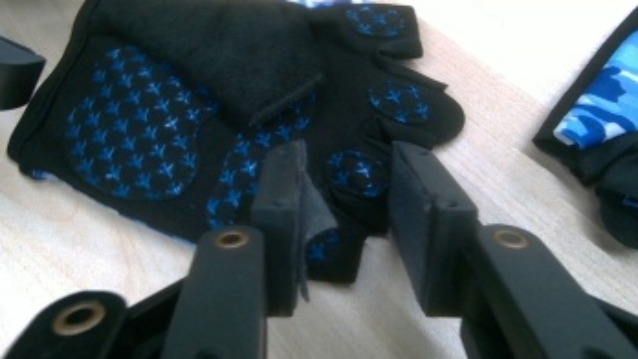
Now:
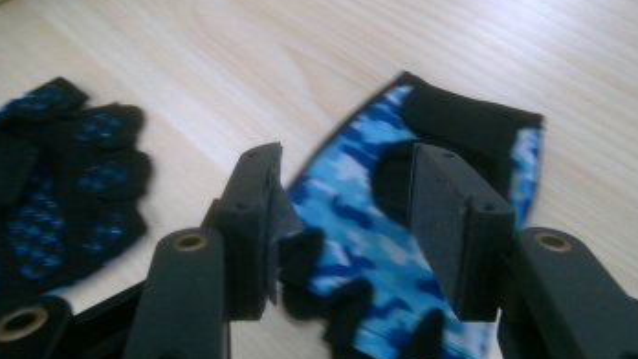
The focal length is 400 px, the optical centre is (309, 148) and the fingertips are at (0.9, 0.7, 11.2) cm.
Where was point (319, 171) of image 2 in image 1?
[631, 62]
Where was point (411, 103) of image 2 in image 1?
out of view
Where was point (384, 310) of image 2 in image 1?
out of view
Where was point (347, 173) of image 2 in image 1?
out of view
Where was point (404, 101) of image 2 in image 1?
out of view
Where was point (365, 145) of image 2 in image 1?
out of view
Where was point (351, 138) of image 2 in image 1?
out of view
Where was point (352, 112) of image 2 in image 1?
out of view
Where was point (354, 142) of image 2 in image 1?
out of view
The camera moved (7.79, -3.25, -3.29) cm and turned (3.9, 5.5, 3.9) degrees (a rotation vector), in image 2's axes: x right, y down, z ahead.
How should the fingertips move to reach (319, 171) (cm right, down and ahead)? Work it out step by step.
Same point in image 1: (631, 62)
Lens distortion: small
Corrected for the turn = (631, 62) rotated by (-3.9, -5.5, -3.9) degrees = (563, 76)
Disparity in x = 563 - 319 = 244 px
Pixels from centre = 563 - 309 = 254 px
Depth = (focal length × move right - pixels from centre × move ahead) / disparity = (400 × 7.79 - 254 × (-3.29)) / 244 = (3116 - (-835.66)) / 244 = 3951.66 / 244 = 16.2 cm
Right of the camera = (x - centre x) × depth / focal length = (319 - 309) × 16.2 / 400 = 0.4 cm
Down from the camera = (y - centre y) × depth / focal length = (171 - 148) × 16.2 / 400 = 0.9 cm
Offset = (right, down, depth) - fingertips = (0.4, 0.9, 16.2) - (0.9, 0.7, 11.2) = (-0.5, 0.2, 5.0) cm
Between the fingers? no
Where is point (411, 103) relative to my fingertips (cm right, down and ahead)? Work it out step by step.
Same point in image 1: out of view, so can't triangulate
Depth by eye ≈ 17.3 cm
Right of the camera = (x - centre x) × depth / focal length = (411 - 309) × 17.3 / 400 = 4.4 cm
Down from the camera = (y - centre y) × depth / focal length = (103 - 148) × 17.3 / 400 = -1.9 cm
Offset = (right, down, depth) - fingertips = (4.4, -1.9, 17.3) - (0.9, 0.7, 11.2) = (3.5, -2.6, 6.1) cm
Between the fingers? no
